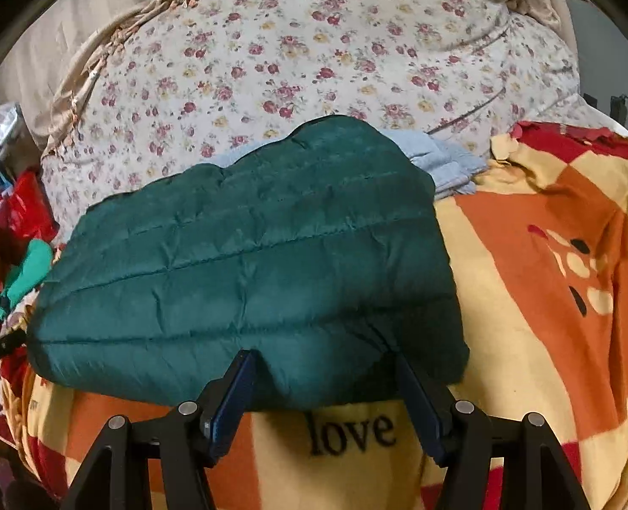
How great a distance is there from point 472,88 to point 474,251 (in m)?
0.36

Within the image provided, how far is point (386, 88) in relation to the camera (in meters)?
0.36

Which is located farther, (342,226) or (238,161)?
(238,161)

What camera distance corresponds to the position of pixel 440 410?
64mm

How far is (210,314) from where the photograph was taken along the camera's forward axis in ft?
0.41

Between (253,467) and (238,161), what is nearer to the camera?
(253,467)

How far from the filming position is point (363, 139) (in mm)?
210

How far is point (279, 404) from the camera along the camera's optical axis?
11.5 centimetres

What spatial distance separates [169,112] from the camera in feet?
1.32

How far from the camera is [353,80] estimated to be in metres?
0.37

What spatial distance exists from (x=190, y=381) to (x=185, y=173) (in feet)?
0.74

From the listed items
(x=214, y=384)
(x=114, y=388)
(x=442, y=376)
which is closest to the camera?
(x=214, y=384)

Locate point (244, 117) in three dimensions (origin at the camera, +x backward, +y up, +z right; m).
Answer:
(-0.396, 0.239, -0.119)

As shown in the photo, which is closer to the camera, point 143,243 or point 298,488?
point 298,488

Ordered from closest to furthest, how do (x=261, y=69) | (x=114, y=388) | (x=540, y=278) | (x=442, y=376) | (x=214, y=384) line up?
(x=214, y=384) < (x=442, y=376) < (x=114, y=388) < (x=540, y=278) < (x=261, y=69)

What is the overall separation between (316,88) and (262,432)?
46.3 centimetres

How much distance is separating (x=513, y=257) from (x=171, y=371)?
0.28 meters

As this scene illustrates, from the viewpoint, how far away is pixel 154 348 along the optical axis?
0.12 metres

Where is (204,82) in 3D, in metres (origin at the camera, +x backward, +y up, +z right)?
(-0.384, 0.331, -0.204)

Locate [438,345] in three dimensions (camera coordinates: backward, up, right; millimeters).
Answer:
(-106, -40, 57)

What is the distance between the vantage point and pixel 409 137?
1.095 feet

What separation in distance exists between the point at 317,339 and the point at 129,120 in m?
0.62

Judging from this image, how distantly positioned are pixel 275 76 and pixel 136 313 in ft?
1.40
